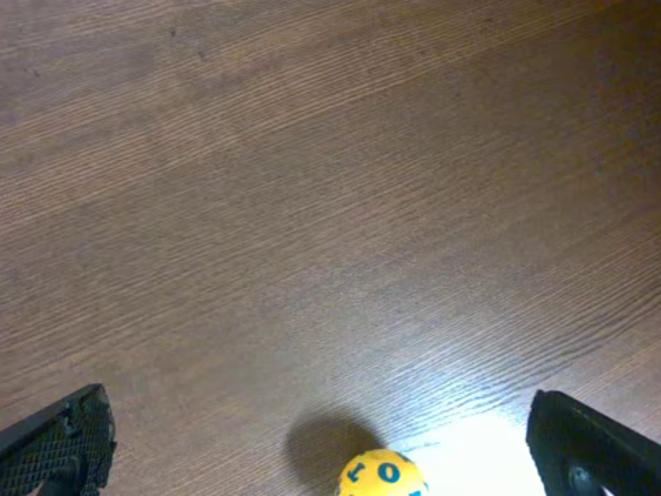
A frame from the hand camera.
Prompt: Camera distance of the point at (411, 400) in cm? Tell me briefly.
Response: Estimated at 34.9 cm.

Prompt: Which is the more faraway one, the point at (634, 116) or the point at (68, 178)? Tell me briefly.
Response: The point at (634, 116) is the farther one.

Prompt: Is the point at (570, 368) more distant from the camera than 20 cm?
Response: yes

Prompt: Find the distance between the point at (212, 422) and the camera. Give it in cm. Tell me briefly.
Response: About 31.3 cm.

Prompt: Is the point at (351, 33) farther from the camera than the point at (69, 467)?
Response: yes

Prompt: Can you estimate how far the point at (68, 178) is from the point at (69, 467) in cm? Tell me briefly.
Response: Estimated: 27.1 cm.

Prompt: If I drew a straight line from the point at (411, 400) to the point at (212, 422), how long would it be in cm? Tell me briefly.
Response: I get 15.0 cm.

Prompt: Give the 3D distance separating the point at (351, 33) and the point at (570, 368). Give it in cm. Tell me briefly.
Response: It's about 33.6 cm.

